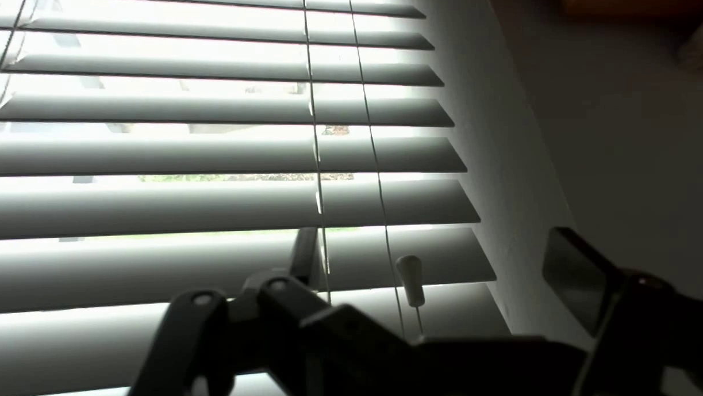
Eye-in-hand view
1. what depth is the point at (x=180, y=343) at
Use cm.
The camera is 9.2 centimeters from the point at (x=180, y=343).
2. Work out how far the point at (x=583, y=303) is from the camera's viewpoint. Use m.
Its depth is about 0.135 meters.
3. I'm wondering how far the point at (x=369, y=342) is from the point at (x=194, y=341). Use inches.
1.5 inches
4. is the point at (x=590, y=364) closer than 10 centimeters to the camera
Yep
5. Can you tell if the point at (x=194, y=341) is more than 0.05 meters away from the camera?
Yep
